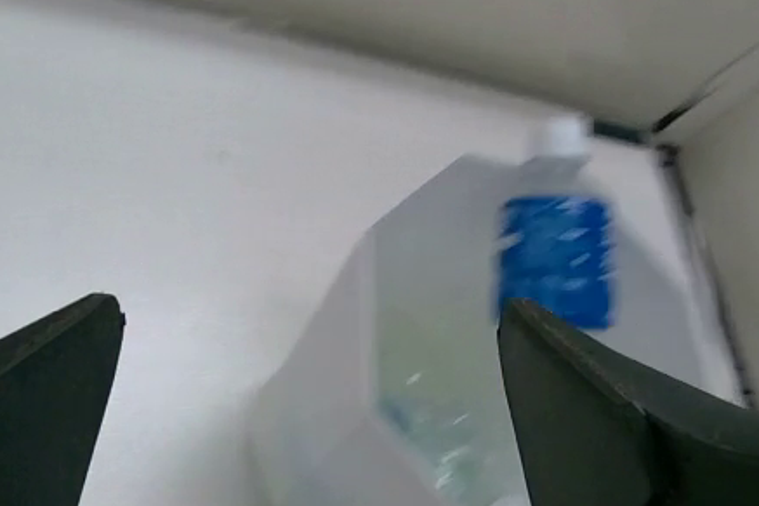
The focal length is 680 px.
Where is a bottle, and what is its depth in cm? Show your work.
Pixel: (554, 232)
Edges: (501, 222), (608, 222)
Size in the image = 608 - 501 = 107 px
Actual size ≈ 5.8 cm
Distance = focal length × actual size / size in the image = 680 × 5.8 / 107 = 36.9 cm
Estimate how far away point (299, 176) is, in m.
0.701
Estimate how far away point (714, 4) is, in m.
0.768
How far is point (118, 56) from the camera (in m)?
0.689
